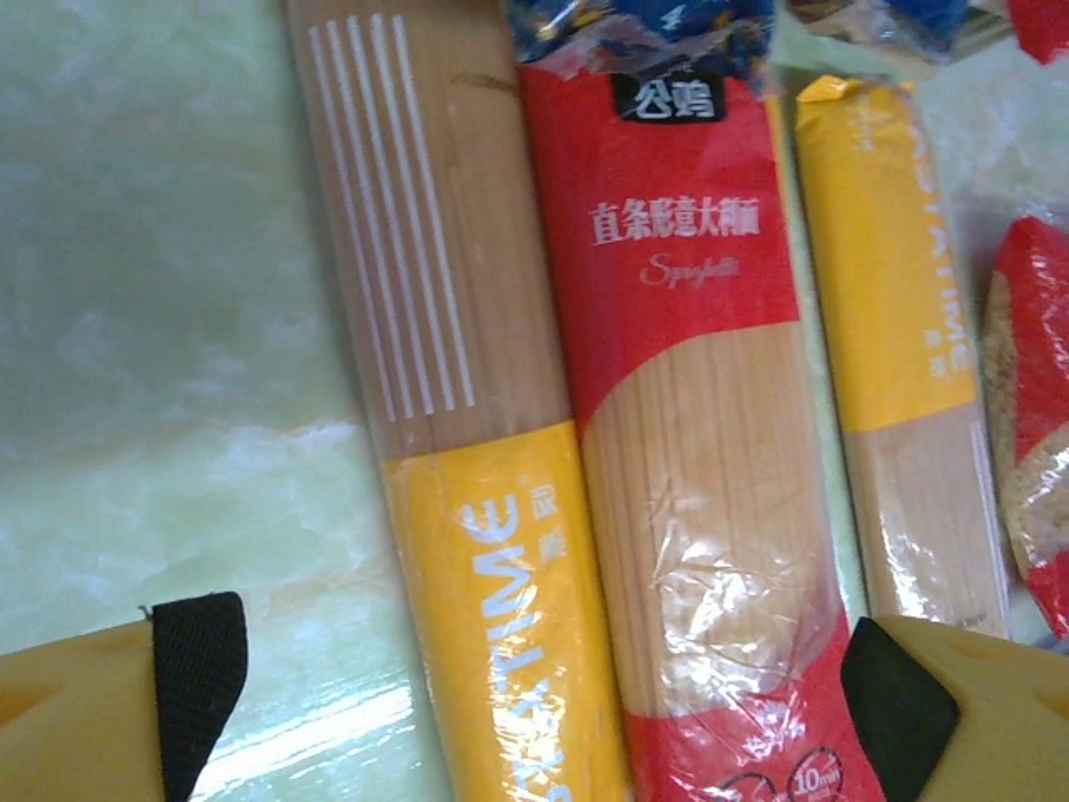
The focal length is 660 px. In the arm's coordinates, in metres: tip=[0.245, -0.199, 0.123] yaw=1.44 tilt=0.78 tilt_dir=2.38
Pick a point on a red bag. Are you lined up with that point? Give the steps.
Red bag: at (702, 420)
Where the gripper would land, going straight down: (350, 531)
Offset right in the image ≈ 0.092 m
Offset up in the image ≈ 0.034 m
Image right, in the arm's axes = (cos(yaw), sin(yaw)) = (cos(1.44), sin(1.44)) = (0.130, 0.991)
Image up, in the arm's axes = (-sin(yaw), cos(yaw)) = (-0.991, 0.130)
Move = offset right × image right + offset up × image up = 0.092 × (0.130, 0.991) + 0.034 × (-0.991, 0.130) = (-0.022, 0.096) m
Target = tip + move = (0.245, -0.199) + (-0.022, 0.096) = (0.223, -0.103) m
Distance to move = √((-0.022)² + 0.096²) = 0.098 m
Lined up (within 0.02 m)? 0.098 ≥ 0.02, so no
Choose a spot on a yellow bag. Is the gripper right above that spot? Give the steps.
Yellow bag: at (485, 552)
Where the gripper would land, going straight down: (350, 531)
Offset right in the image ≈ 0.029 m
Offset up in the image ≈ -0.004 m
Image right, in the arm's axes = (cos(yaw), sin(yaw)) = (cos(1.44), sin(1.44)) = (0.130, 0.991)
Image up, in the arm's axes = (-sin(yaw), cos(yaw)) = (-0.991, 0.130)
Move = offset right × image right + offset up × image up = 0.029 × (0.130, 0.991) + (-0.004) × (-0.991, 0.130) = (0.008, 0.028) m
Target = tip + move = (0.245, -0.199) + (0.008, 0.028) = (0.253, -0.171) m
Distance to move = √(0.008² + 0.028²) = 0.029 m
Lined up (within 0.02 m)? 0.029 ≥ 0.02, so no
